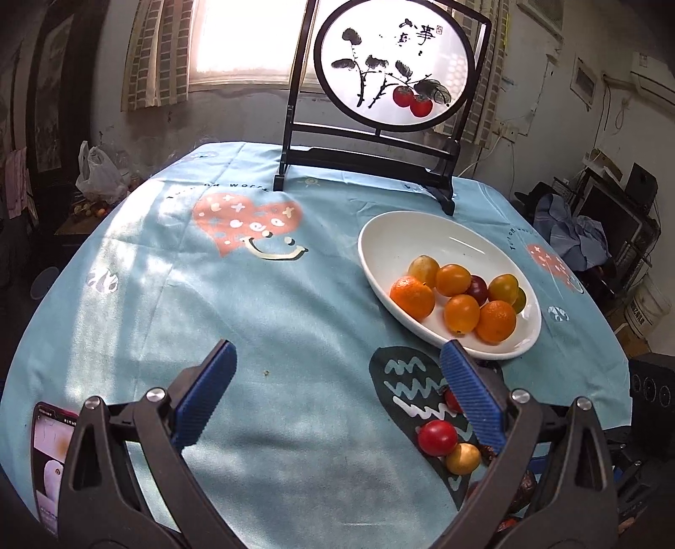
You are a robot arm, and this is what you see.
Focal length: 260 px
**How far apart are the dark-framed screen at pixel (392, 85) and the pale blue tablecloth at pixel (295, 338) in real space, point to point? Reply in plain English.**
Somewhere around 46.1 centimetres.

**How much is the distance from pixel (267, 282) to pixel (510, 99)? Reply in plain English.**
It's about 139.2 centimetres.

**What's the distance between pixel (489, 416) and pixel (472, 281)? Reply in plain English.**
It comes to 22.4 centimetres.

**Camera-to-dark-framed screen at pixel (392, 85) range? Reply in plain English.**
39.1 centimetres from the camera.

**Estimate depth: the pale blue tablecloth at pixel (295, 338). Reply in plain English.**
Roughly 21.6 centimetres from the viewpoint.

